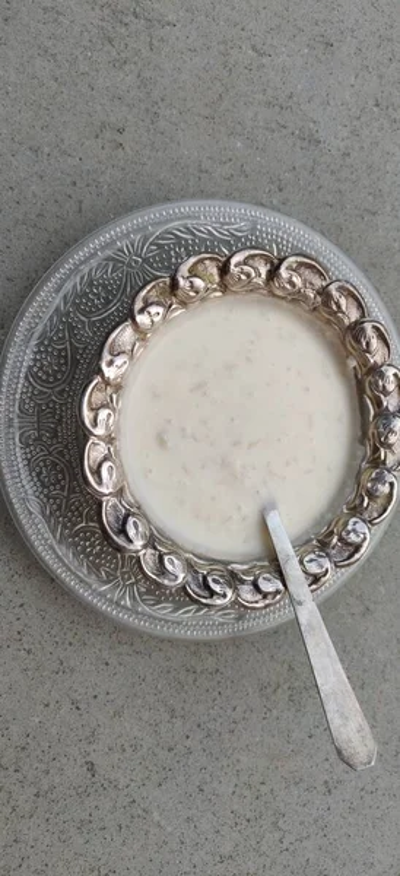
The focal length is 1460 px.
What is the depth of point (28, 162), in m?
0.548
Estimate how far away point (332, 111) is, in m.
0.575
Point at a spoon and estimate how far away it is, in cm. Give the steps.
Position in the image: (324, 659)
Edges: (269, 504), (362, 767)
Size in pixels = sqrt((362 - 269)**2 + (767 - 504)**2) = 279 px
Real size ~ 9.8 cm
Distance from the camera = focal length * real size / size in pixels = 1460 * 9.8 / 279 = 51.3 cm
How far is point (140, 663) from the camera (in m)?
0.564
